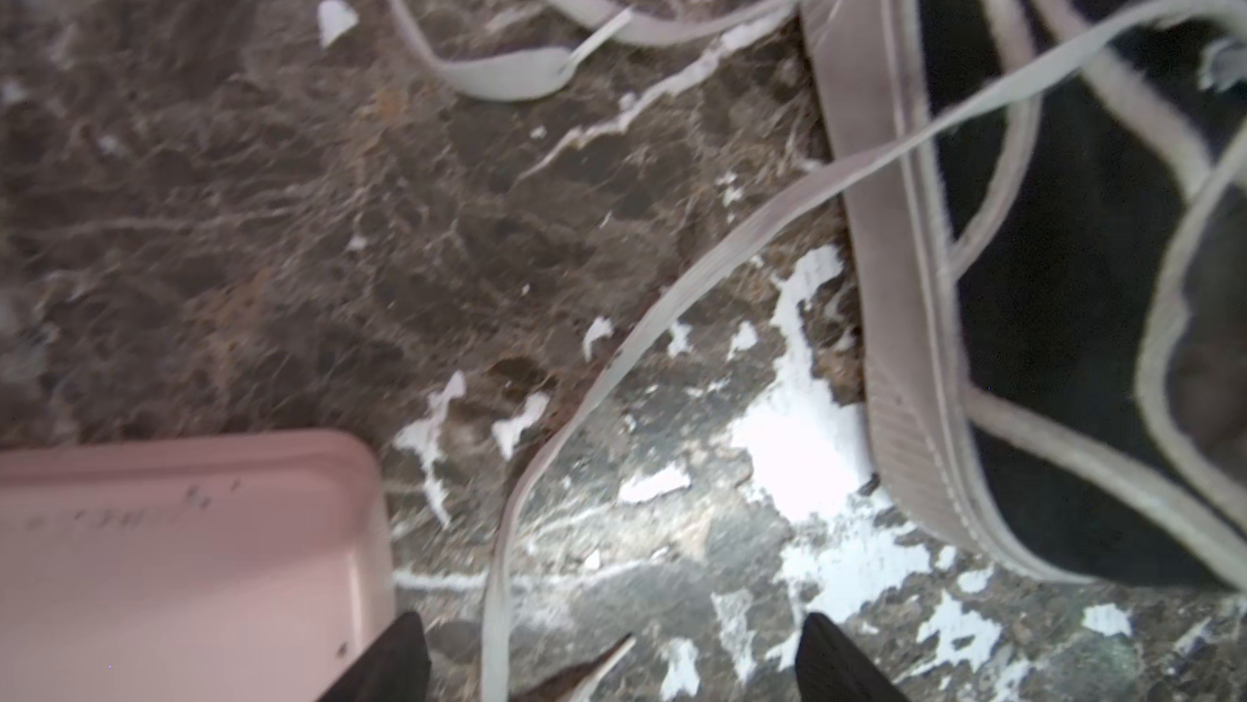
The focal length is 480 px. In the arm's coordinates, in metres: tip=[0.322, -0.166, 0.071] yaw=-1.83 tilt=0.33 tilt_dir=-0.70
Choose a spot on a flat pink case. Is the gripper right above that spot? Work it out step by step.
Flat pink case: pixel (144, 590)
Spot straight below the gripper: (573, 499)
Offset right in the picture ≈ -0.101 m
Offset up in the picture ≈ 0.000 m
Picture right, in the arm's axes = (cos(yaw), sin(yaw)) = (cos(-1.83), sin(-1.83)) = (-0.256, -0.967)
Picture up, in the arm's axes = (-sin(yaw), cos(yaw)) = (0.967, -0.256)
Move = offset right × picture right + offset up × picture up = -0.101 × (-0.256, -0.967) + 0.000 × (0.967, -0.256) = (0.026, 0.098) m
Goal = tip + move = (0.322, -0.166) + (0.026, 0.098) = (0.348, -0.068) m
Distance to move = √(0.026² + 0.098²) = 0.101 m
Lined up (within 0.02 m)? 0.101 ≥ 0.02, so no
